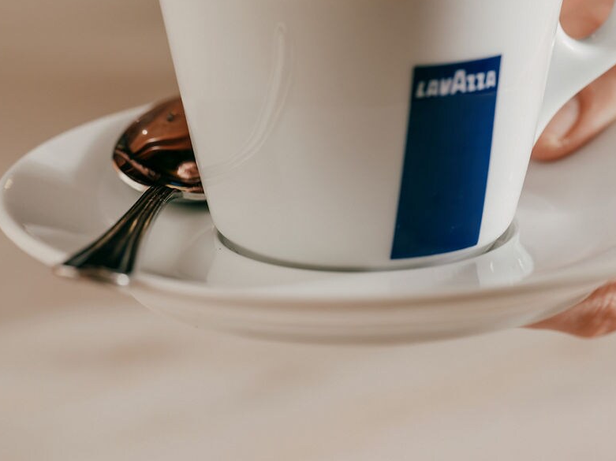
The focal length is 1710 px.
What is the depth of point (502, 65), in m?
0.346
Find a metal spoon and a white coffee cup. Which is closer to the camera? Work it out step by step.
Metal spoon: pixel (157, 180), depth ~ 37.6 cm
White coffee cup: pixel (384, 91), depth ~ 33.4 cm
Depths: 33.4 < 37.6
Closer to the camera: white coffee cup
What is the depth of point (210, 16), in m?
0.336
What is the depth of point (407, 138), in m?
0.339
